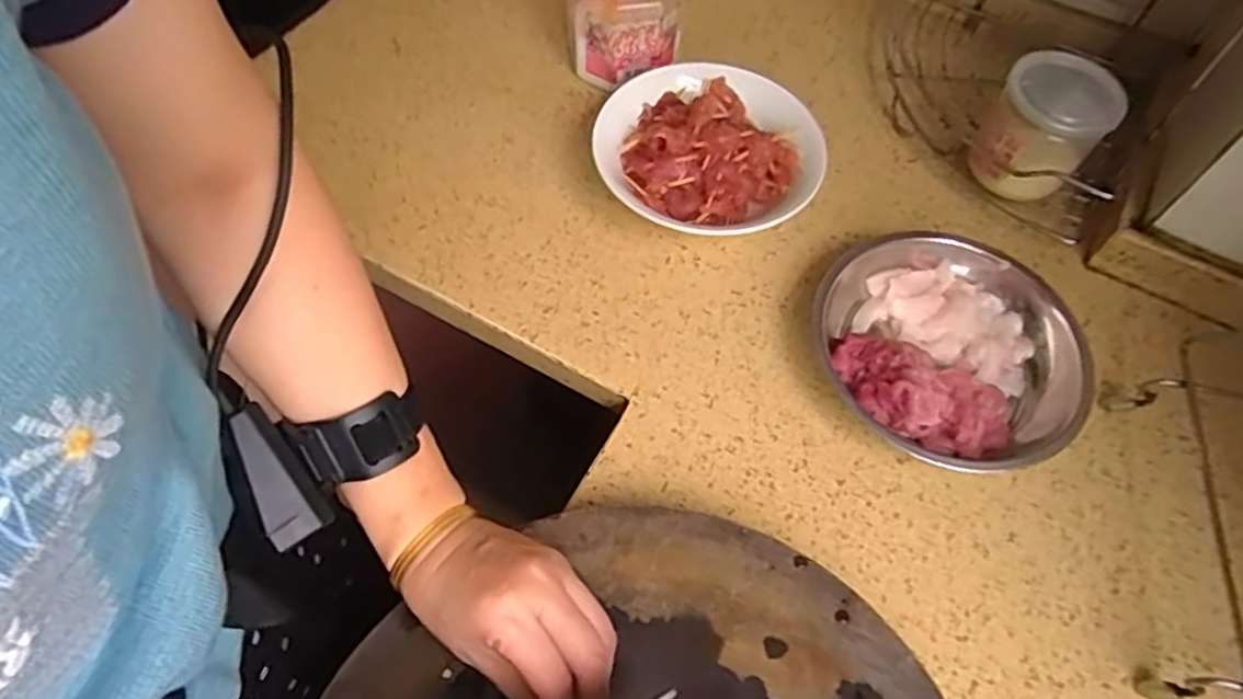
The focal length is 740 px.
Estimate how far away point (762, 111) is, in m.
0.58
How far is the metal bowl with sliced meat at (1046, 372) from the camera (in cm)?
55.0
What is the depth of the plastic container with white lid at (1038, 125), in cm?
61.8
